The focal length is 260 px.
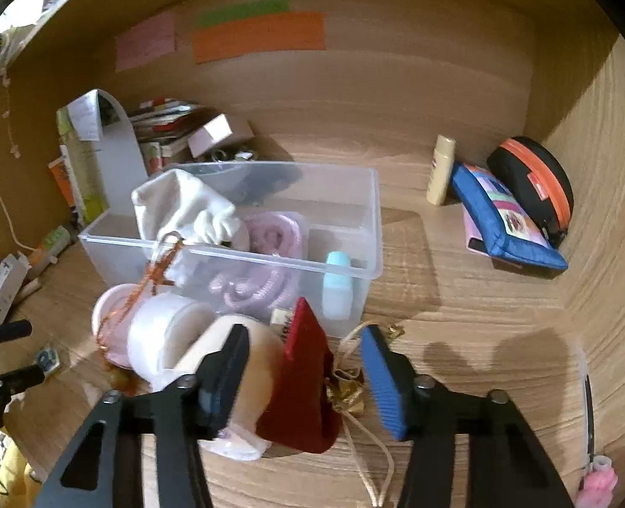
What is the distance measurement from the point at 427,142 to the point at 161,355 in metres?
0.404

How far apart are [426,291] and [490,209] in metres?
0.118

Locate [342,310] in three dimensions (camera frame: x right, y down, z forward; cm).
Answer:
(2.0, 3.6, 16.6)

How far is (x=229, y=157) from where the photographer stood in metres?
0.340

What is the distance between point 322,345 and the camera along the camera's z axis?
141mm

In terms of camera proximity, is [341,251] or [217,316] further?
[341,251]

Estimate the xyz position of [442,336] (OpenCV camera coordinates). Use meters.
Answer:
(0.106, 0.065, 0.187)

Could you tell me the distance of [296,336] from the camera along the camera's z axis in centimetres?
12.1

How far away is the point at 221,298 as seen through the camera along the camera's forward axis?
0.184 m

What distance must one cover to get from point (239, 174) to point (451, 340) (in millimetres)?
274

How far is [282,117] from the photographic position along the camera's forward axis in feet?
1.173

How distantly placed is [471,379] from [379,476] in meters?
0.099

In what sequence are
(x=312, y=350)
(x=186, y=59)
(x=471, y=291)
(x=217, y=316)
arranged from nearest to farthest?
(x=312, y=350)
(x=217, y=316)
(x=471, y=291)
(x=186, y=59)

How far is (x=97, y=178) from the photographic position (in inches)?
12.39

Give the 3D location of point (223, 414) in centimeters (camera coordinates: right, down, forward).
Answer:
(-2.7, 4.9, 6.7)

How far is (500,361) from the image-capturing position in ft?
0.530

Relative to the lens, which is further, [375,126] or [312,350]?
[375,126]

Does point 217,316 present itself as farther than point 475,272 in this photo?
No

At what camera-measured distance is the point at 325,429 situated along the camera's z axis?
11.8 centimetres

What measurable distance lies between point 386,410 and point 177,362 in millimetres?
104

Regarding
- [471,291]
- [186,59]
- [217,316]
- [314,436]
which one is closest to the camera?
[314,436]

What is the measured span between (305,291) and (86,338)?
8.76 inches

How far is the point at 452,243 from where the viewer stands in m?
0.283
